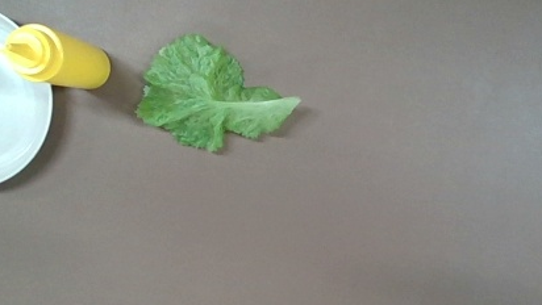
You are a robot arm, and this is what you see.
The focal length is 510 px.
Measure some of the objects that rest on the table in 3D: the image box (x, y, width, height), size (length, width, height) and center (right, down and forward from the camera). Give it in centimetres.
1. green lettuce leaf: [137, 34, 163, 118], [15.2, 10.8, 3.4], [-6.5, -5.3, 55.4] cm

